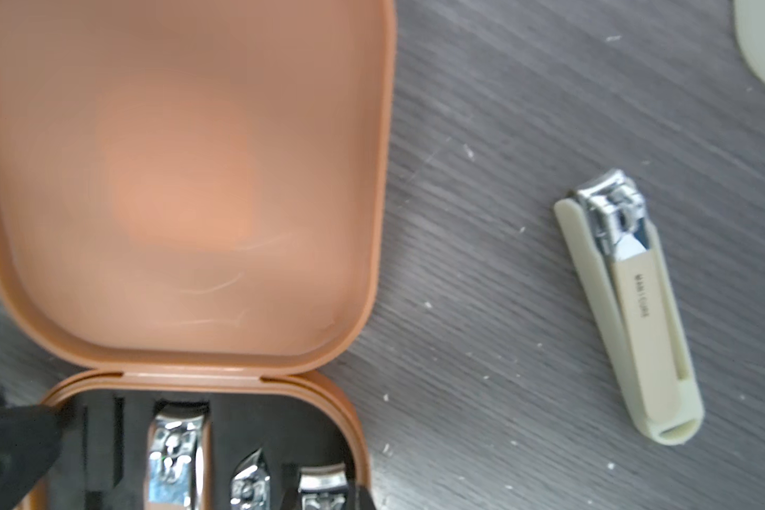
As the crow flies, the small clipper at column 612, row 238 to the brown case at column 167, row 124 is 12.7 cm.
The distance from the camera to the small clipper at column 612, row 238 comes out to 10.5 cm.
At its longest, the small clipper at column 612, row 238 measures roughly 8.6 cm.
